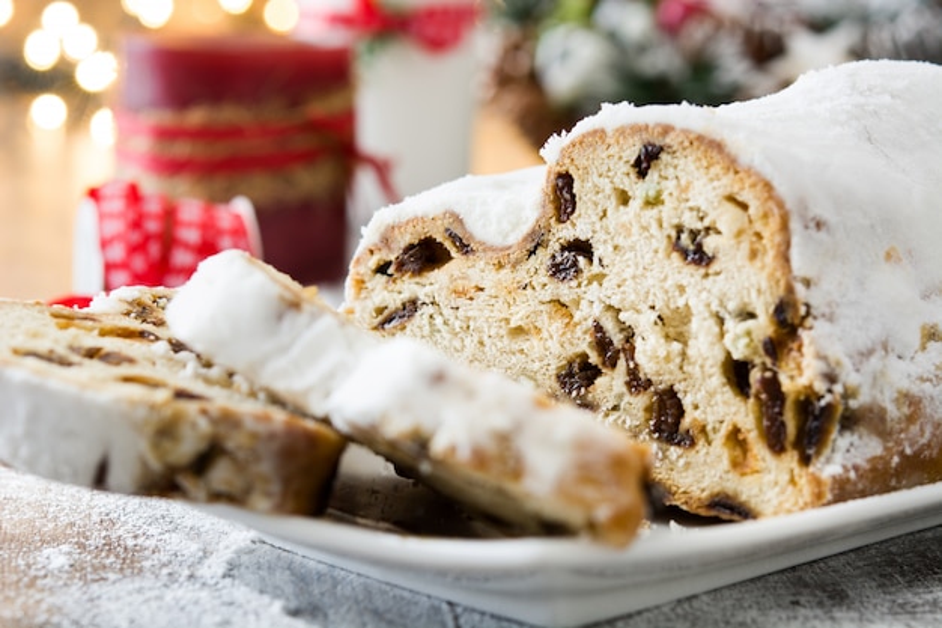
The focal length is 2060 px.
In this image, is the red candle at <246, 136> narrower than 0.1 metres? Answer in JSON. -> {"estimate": true}
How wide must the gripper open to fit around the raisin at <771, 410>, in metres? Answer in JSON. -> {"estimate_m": 0.005}
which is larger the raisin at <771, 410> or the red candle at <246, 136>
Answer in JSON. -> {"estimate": "red candle"}
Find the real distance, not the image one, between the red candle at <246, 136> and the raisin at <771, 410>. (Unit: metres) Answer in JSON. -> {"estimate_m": 0.361}
